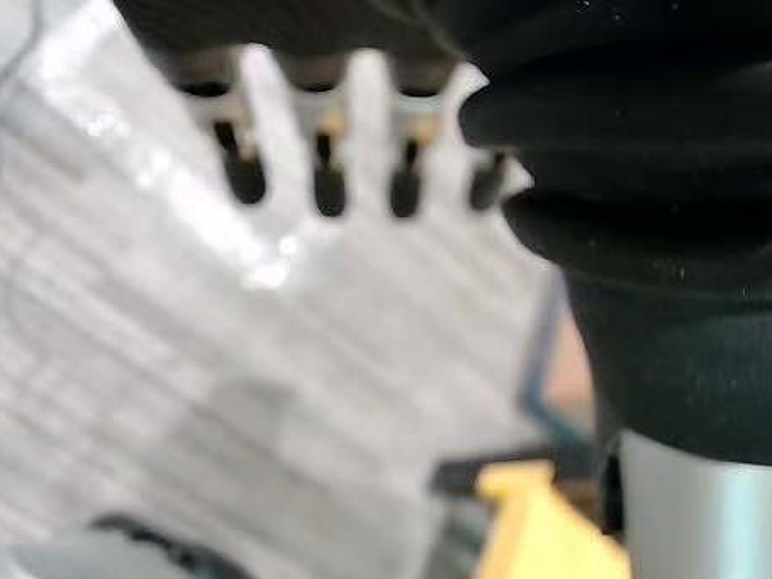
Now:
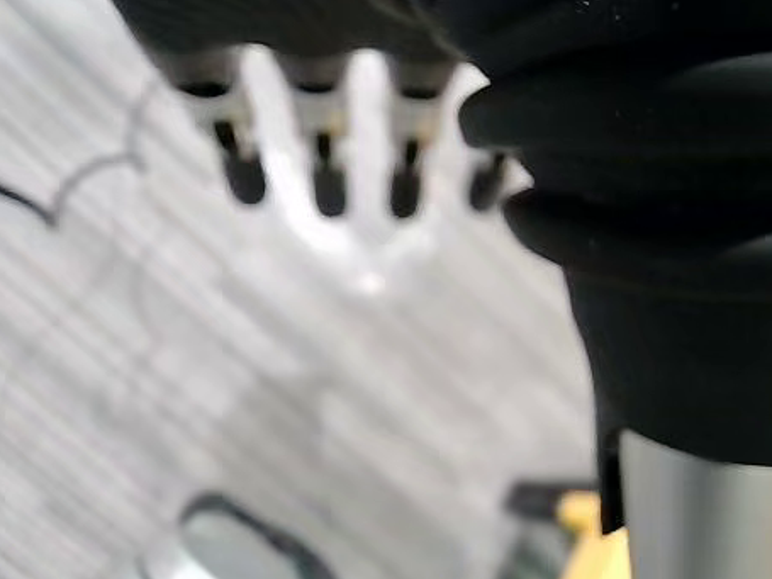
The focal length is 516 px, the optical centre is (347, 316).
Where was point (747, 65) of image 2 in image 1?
on the gripper
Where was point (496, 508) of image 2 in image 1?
[421, 490]
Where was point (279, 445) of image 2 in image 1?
[186, 454]
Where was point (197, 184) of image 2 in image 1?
[68, 182]
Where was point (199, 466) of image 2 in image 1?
[93, 486]
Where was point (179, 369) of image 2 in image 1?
[63, 385]
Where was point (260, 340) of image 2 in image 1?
[156, 344]
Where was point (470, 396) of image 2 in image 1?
[388, 380]
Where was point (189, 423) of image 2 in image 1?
[80, 443]
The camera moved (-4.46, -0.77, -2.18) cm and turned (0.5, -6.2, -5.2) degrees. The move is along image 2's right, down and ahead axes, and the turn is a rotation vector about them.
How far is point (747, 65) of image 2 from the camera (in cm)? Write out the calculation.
In image 1: it moves with the camera, so can't triangulate
Depth ≈ 4.5 cm
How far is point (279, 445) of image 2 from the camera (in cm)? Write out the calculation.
In image 1: (186, 454)
Lens distortion: small
Corrected for the turn = (186, 454) rotated by (-0.5, 6.2, 5.2) degrees = (234, 443)
Parallax in x = 234 - 279 = -45 px
Pixels from centre = 234 - 347 = -113 px
Depth = (focal length · move right - pixels from centre · move ahead) / parallax = (516 · (-4.46) - (-113) · (-2.18)) / (-45) = (-2301.36 - 246.34) / (-45) = -2547.7 / (-45) = 56.6 cm
